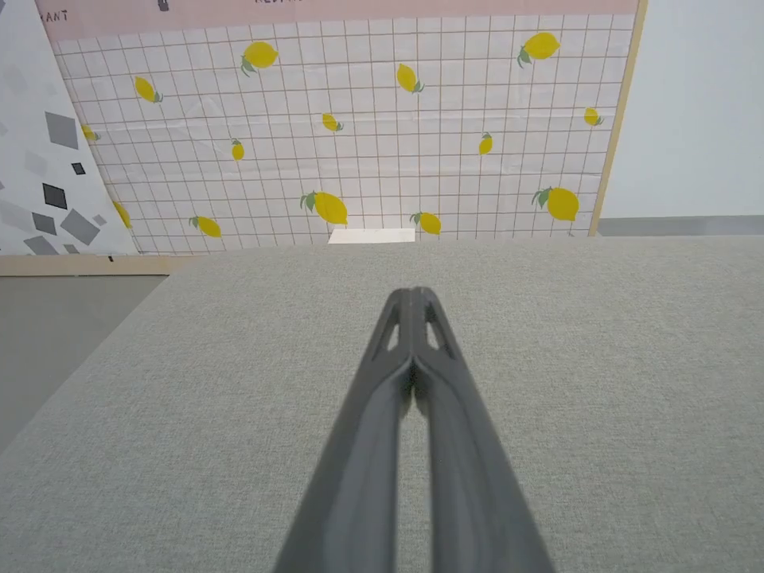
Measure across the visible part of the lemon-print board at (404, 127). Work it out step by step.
Physical span ≈ 123.7 cm
Endpoints: (82, 127), (617, 127)
Span in pixels = 617 - 82 = 535 px
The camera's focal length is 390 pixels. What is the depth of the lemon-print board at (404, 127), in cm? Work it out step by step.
Depth = focal length * physical span / span in pixels = 390 * 123.7 / 535 = 90.2 cm
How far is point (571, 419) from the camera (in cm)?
25.6
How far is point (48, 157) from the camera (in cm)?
92.9
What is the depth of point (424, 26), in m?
0.770
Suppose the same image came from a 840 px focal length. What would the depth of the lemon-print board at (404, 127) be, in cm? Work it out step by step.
Depth = focal length * physical span / span in pixels = 840 * 123.7 / 535 = 194.2 cm
